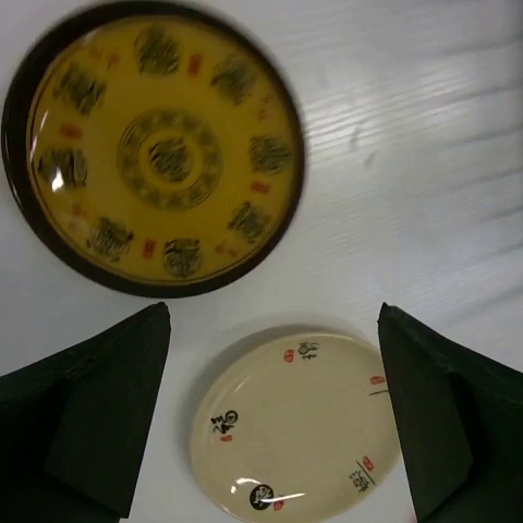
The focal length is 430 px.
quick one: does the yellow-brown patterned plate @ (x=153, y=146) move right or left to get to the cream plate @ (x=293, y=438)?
right
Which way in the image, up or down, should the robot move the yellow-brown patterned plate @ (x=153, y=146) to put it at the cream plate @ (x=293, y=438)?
down
